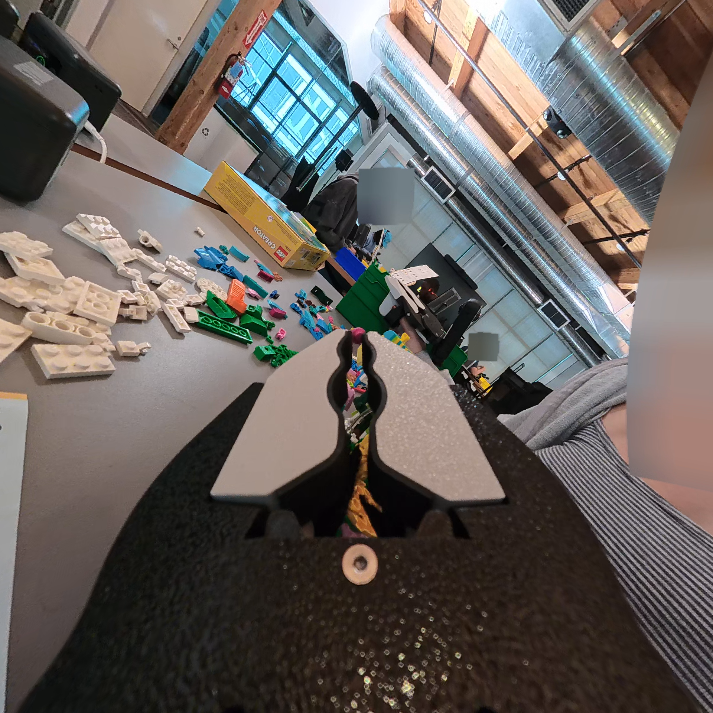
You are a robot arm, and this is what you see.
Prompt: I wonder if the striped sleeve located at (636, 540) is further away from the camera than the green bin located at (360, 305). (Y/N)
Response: N.

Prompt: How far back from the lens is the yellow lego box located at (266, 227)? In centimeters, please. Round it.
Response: ~53 centimeters.

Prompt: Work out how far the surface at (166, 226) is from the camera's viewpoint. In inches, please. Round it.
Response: ~12 inches.

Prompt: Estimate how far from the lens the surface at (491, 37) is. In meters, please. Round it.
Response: ~3.38 meters.

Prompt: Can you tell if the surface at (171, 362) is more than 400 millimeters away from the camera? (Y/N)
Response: N.

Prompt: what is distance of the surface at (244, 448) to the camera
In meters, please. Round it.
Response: ~0.07 meters.

